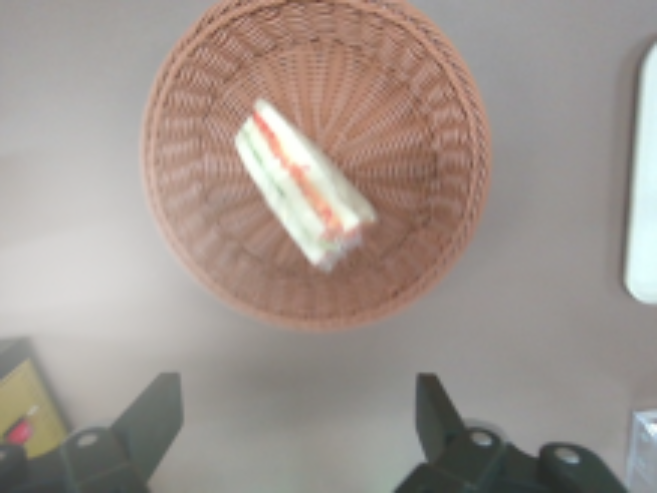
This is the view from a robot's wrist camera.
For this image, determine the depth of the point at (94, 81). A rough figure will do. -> 36 cm
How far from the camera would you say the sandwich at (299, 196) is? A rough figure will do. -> 29 cm
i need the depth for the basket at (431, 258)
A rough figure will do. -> 37 cm
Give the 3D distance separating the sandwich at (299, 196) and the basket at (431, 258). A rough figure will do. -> 15 cm
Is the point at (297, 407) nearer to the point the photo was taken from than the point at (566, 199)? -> no
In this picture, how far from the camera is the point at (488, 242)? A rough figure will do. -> 41 cm
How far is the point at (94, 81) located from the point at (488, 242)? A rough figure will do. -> 41 cm
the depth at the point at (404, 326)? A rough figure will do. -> 45 cm
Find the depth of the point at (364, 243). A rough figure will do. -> 40 cm
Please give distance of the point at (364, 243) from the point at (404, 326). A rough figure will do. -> 11 cm
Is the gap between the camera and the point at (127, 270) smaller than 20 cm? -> no
